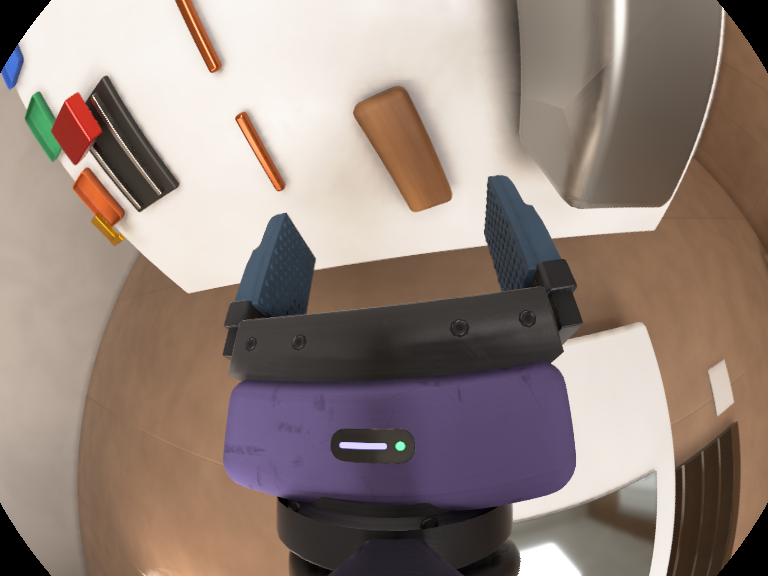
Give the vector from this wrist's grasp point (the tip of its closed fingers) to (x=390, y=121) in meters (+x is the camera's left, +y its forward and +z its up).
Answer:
(-0.004, 0.100, 0.132)

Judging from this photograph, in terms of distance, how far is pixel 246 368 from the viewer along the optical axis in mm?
69

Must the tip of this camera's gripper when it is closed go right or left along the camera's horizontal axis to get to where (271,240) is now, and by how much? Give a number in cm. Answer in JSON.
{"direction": "left", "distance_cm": 5.3}

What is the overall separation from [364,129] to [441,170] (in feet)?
0.33

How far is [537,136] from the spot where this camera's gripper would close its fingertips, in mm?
195

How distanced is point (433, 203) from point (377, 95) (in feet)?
0.49

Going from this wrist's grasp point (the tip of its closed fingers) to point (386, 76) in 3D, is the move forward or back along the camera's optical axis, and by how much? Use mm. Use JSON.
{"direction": "forward", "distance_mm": 81}

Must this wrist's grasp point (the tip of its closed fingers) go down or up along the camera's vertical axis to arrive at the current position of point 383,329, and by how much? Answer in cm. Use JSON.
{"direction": "down", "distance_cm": 4.4}

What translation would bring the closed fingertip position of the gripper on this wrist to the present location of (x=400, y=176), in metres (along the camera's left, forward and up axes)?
(-0.016, 0.157, 0.094)

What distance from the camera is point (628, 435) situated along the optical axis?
0.26 meters

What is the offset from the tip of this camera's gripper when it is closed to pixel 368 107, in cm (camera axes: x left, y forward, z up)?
(1.8, 8.8, 14.1)

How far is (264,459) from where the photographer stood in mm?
53

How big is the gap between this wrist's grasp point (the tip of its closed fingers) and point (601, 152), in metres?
0.17

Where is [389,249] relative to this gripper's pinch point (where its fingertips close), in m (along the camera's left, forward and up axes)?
(-0.006, 0.308, 0.030)

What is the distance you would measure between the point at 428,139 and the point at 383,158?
0.175 feet

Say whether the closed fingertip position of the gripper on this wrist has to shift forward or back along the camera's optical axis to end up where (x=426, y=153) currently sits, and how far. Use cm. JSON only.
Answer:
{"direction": "forward", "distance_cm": 13.1}

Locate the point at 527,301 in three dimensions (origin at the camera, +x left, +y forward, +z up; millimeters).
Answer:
(-37, 62, -3)

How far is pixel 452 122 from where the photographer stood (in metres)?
0.25

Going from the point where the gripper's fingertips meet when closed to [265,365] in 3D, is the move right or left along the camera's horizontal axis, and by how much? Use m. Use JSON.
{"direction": "left", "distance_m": 0.037}

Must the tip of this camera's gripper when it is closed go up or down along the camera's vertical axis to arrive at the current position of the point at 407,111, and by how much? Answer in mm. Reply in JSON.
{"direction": "up", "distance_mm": 138}
